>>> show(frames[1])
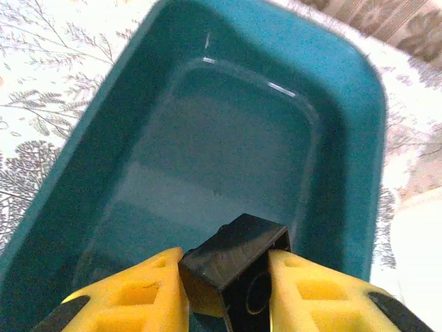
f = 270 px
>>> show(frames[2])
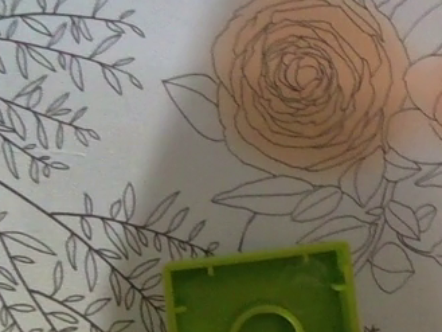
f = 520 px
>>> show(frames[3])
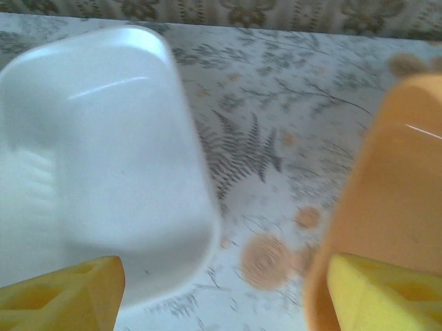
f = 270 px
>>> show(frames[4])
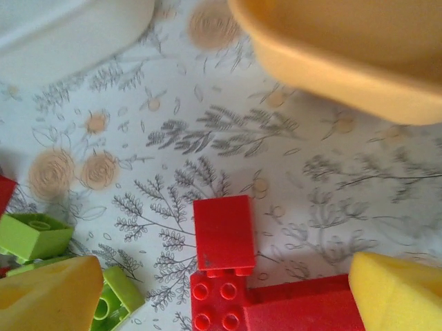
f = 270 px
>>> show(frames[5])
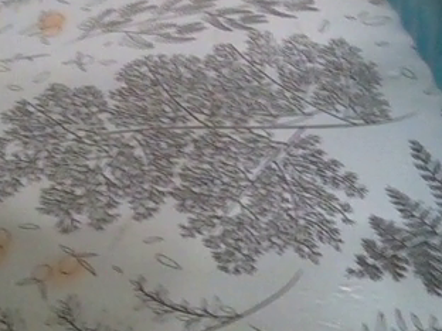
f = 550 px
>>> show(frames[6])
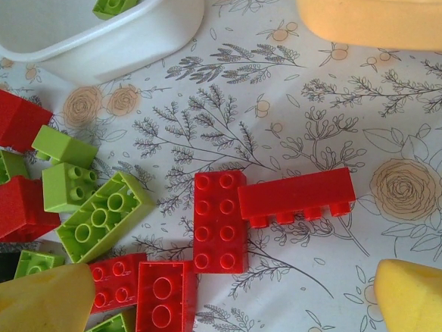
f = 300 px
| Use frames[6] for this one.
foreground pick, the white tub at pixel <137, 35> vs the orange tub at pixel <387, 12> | the orange tub |
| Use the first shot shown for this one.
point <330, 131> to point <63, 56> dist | 22.2 cm |
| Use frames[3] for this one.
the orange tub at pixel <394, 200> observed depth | 24.5 cm |
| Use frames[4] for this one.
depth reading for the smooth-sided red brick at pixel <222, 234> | 14.8 cm |
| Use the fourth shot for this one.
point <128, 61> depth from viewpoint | 21.0 cm |
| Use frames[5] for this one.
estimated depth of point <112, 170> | 20.1 cm |
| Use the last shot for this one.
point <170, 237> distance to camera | 21.2 cm |
